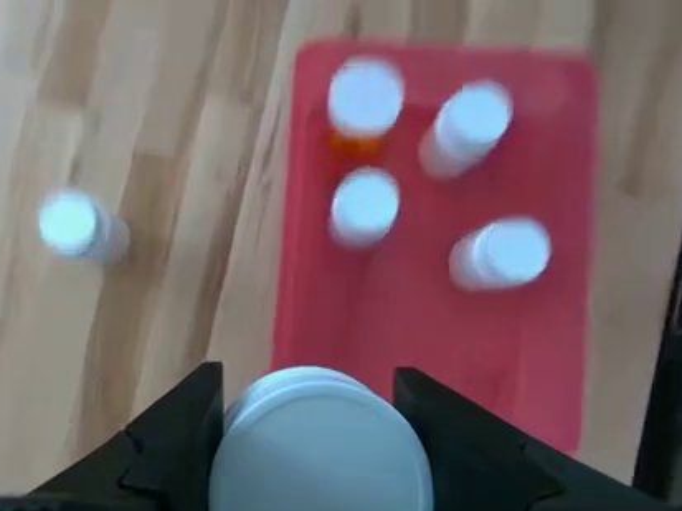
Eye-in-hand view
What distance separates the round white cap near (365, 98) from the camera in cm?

32.7

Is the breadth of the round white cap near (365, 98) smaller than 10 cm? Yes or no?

yes

